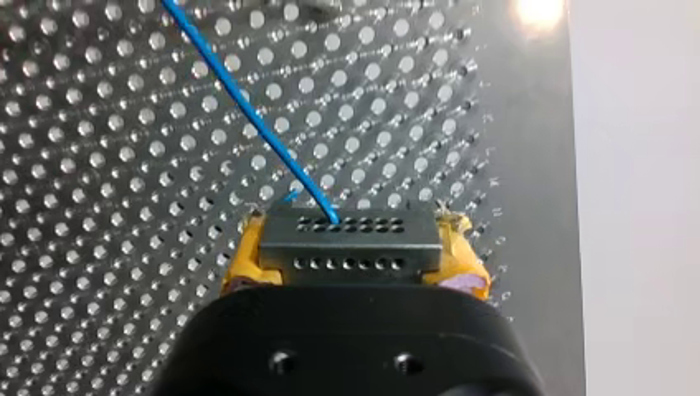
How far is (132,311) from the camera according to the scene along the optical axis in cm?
35.2

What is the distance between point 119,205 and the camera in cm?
32.6

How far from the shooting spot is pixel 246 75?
315 millimetres

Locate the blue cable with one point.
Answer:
(248, 116)

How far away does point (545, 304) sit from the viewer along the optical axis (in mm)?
366

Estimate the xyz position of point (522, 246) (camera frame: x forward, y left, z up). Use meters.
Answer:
(0.352, -0.120, -0.025)

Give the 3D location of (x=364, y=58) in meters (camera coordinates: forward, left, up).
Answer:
(0.314, -0.008, 0.097)

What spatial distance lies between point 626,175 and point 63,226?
0.393 metres

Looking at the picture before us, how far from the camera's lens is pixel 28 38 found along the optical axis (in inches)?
11.56

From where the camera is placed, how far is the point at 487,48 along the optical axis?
310 millimetres

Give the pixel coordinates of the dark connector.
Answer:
(350, 241)

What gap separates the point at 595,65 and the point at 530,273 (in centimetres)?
14.8

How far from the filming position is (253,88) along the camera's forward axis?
31.8 centimetres

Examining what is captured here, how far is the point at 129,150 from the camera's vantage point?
316 mm

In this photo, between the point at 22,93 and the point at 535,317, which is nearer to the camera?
the point at 22,93

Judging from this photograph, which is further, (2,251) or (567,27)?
(2,251)

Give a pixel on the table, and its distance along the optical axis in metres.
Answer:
(99, 273), 0.342 metres

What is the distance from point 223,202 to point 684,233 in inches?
13.38

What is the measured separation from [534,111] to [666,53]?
0.101m
